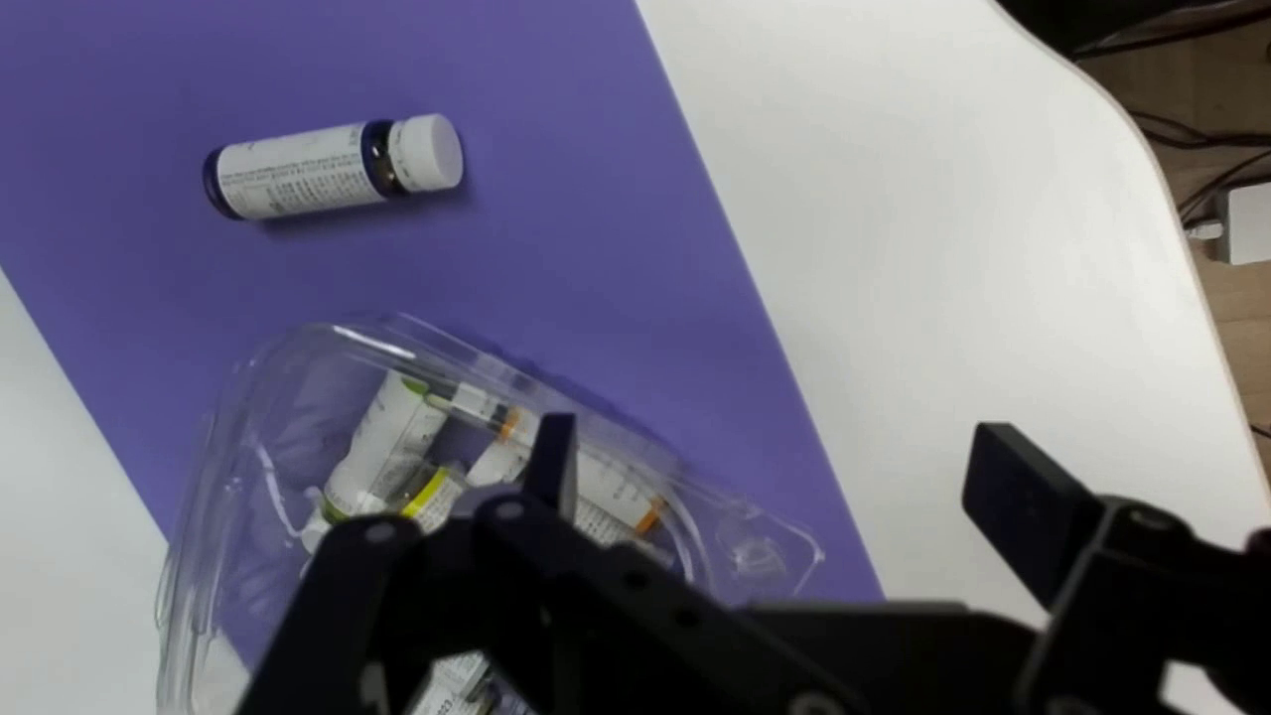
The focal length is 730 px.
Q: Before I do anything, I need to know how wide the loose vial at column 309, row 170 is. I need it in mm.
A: 24 mm
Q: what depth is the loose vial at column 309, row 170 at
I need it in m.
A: 0.221 m
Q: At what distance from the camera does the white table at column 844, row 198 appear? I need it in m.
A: 0.217 m
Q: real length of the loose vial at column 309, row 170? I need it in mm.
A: 82 mm
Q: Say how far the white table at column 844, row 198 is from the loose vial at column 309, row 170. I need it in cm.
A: 16.1 cm
